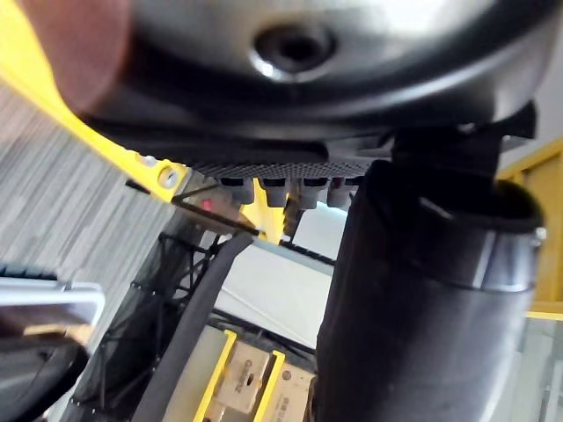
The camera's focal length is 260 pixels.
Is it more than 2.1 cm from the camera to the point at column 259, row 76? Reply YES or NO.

YES

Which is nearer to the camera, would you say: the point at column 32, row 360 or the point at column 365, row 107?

point at column 365, row 107

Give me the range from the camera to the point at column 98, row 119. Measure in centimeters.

5.2

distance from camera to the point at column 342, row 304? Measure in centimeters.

6.0

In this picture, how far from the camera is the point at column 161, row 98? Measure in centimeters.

4.8

